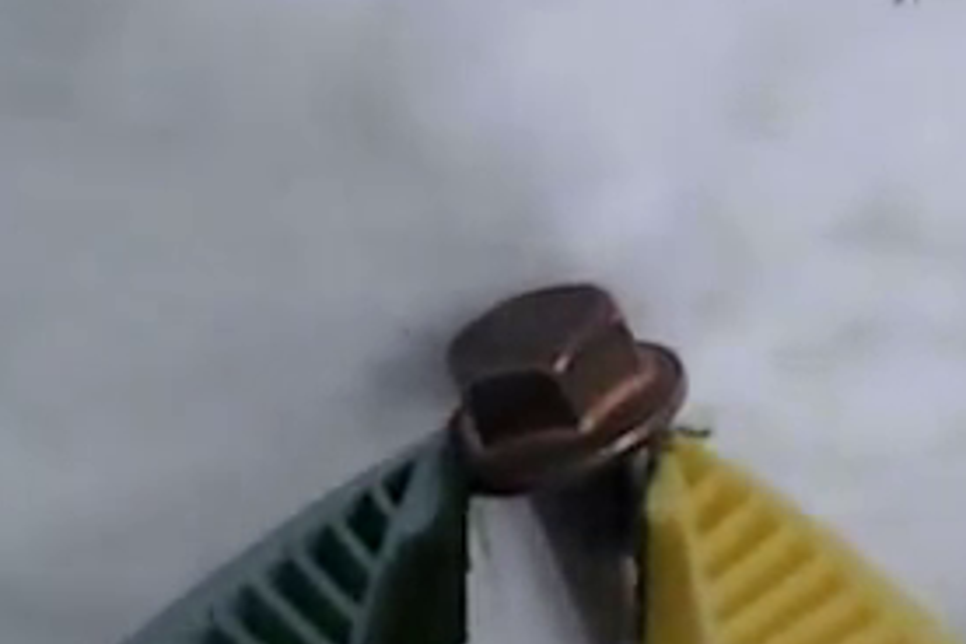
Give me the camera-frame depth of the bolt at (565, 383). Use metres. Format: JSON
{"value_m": 0.114}

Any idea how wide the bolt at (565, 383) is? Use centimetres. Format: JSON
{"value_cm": 1.6}

